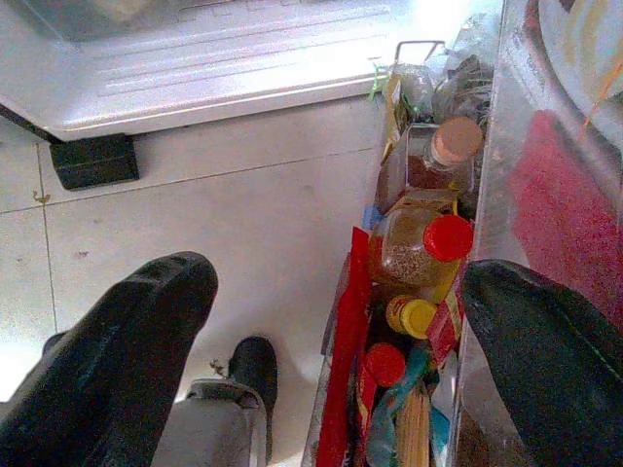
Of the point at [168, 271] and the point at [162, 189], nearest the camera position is the point at [168, 271].
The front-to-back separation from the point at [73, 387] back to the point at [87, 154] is 59 cm.
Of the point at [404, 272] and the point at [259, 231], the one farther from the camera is the point at [259, 231].
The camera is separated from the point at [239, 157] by 70 cm.
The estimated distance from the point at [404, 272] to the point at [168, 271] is 28 cm.
